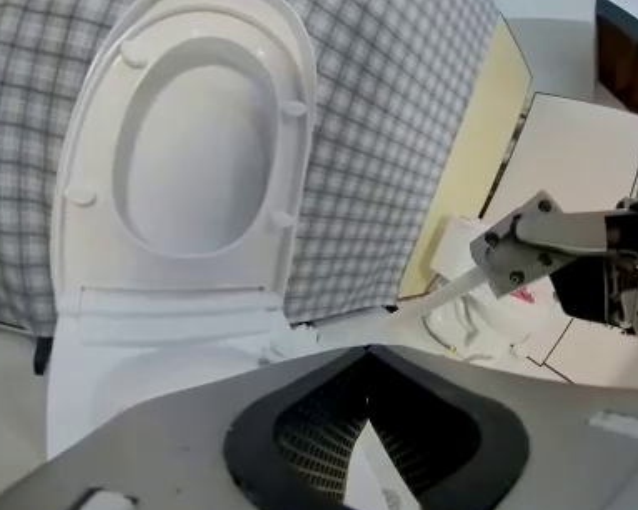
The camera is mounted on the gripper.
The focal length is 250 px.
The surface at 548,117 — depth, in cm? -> 114.3 centimetres.
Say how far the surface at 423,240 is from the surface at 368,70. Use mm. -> 906 millimetres.
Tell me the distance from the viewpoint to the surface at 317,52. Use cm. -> 53.9 centimetres.
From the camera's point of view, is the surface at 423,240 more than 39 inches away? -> Yes.
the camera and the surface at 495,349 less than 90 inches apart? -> Yes.
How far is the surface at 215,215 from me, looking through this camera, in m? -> 0.426 metres.
